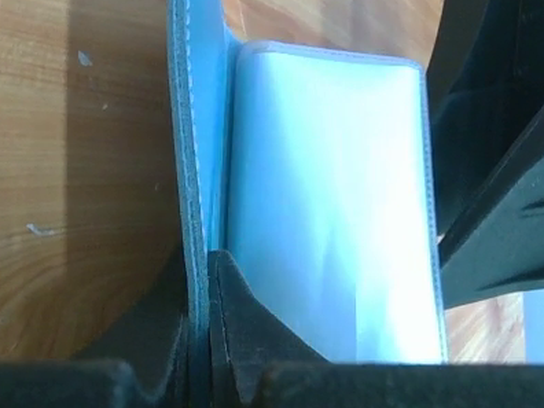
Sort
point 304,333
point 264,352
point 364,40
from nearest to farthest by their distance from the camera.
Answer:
point 264,352 → point 304,333 → point 364,40

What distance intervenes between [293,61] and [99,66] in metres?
0.045

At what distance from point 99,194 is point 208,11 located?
47mm

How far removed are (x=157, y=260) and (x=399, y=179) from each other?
0.062 m

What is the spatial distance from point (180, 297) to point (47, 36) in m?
0.061

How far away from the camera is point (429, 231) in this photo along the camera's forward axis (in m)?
0.146

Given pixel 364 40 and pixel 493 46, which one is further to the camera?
pixel 364 40

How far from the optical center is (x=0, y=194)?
0.356 ft

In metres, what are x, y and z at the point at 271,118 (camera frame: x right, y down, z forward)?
(-0.001, -0.019, 0.136)

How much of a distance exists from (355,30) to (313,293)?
0.175 m

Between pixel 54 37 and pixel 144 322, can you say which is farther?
pixel 54 37

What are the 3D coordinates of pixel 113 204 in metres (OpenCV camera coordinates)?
(-0.037, 0.000, 0.135)

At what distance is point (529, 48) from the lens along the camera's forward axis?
0.697ft

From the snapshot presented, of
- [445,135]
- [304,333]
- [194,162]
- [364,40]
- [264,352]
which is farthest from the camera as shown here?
[364,40]

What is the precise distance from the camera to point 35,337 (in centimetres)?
11.5

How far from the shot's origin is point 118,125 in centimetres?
13.7

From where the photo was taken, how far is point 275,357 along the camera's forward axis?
0.085 meters

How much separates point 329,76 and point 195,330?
2.78 inches

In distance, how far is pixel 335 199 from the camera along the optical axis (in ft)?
0.444

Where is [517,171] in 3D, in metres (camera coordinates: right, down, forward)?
(0.067, -0.009, 0.170)

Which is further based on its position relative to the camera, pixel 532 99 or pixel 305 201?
pixel 532 99

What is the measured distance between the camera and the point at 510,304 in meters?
0.618

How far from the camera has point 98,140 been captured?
0.430 ft
